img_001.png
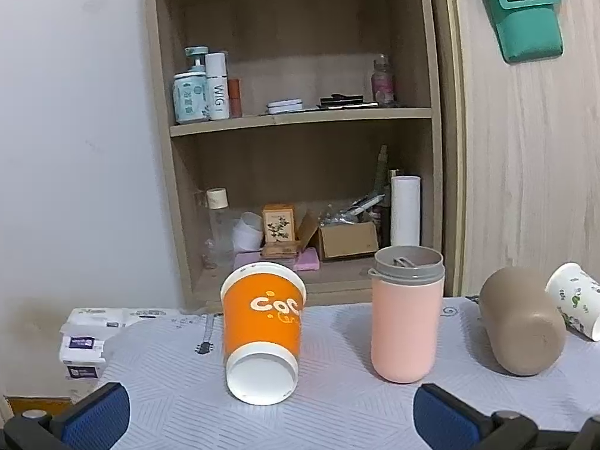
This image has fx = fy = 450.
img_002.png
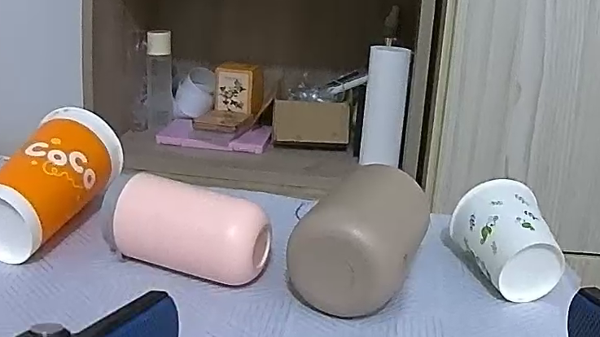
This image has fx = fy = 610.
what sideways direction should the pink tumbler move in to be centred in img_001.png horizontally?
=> left
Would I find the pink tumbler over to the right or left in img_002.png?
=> left
